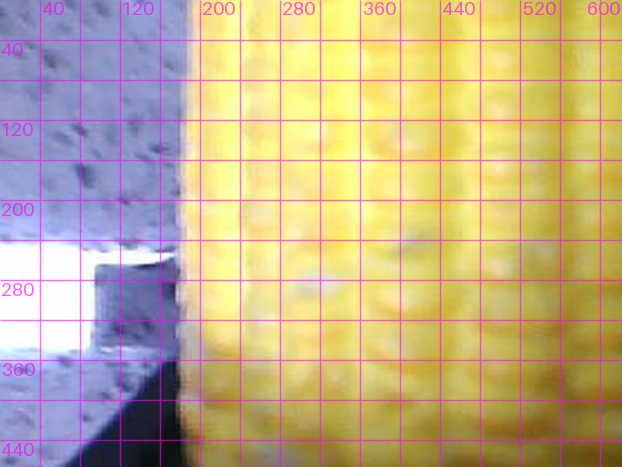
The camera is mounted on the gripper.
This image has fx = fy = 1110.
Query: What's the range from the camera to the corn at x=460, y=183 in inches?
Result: 3.1 inches
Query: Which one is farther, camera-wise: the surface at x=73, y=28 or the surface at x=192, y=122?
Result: The surface at x=73, y=28
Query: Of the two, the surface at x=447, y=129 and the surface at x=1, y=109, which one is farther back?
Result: The surface at x=1, y=109
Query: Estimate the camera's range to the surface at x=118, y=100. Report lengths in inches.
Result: 6.0 inches
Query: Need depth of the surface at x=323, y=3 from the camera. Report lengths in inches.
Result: 3.1 inches
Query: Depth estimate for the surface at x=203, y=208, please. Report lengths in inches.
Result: 3.5 inches
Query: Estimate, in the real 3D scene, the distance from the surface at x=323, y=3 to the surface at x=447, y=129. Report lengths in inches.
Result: 0.5 inches
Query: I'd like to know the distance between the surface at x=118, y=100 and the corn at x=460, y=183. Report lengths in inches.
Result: 3.3 inches
